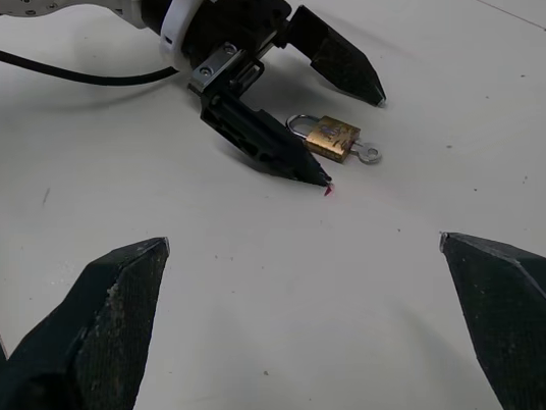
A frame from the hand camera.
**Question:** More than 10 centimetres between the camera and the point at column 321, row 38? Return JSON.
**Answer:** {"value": true}

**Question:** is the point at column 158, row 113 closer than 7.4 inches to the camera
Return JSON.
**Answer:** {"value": false}

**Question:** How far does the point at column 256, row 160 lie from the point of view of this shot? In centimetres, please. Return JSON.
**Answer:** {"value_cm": 21.5}

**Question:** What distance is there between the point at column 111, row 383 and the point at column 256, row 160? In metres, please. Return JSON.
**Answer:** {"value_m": 0.159}

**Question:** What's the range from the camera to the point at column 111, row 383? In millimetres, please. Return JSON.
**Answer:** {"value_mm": 66}

